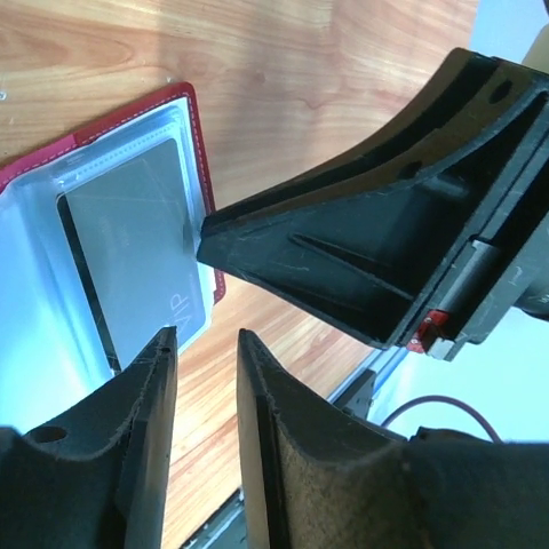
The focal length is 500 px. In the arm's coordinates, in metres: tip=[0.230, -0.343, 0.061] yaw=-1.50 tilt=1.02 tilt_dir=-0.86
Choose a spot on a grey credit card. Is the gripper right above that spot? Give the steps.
Grey credit card: pixel (128, 229)
Where the gripper would land: (110, 302)
Gap right in the image ≈ 0.011 m
Gap up in the image ≈ 0.024 m
Image right, in the arm's axes = (cos(yaw), sin(yaw)) = (cos(-1.50), sin(-1.50)) = (0.071, -0.997)
Image up, in the arm's axes = (-sin(yaw), cos(yaw)) = (0.997, 0.071)
Move = gap right × image right + gap up × image up = 0.011 × (0.071, -0.997) + 0.024 × (0.997, 0.071) = (0.025, -0.009) m
Goal = tip + move = (0.230, -0.343) + (0.025, -0.009) = (0.255, -0.352) m
Length of the move = √(0.025² + (-0.009)²) = 0.027 m
Lined up (within 0.02 m)? 0.027 ≥ 0.02, so no
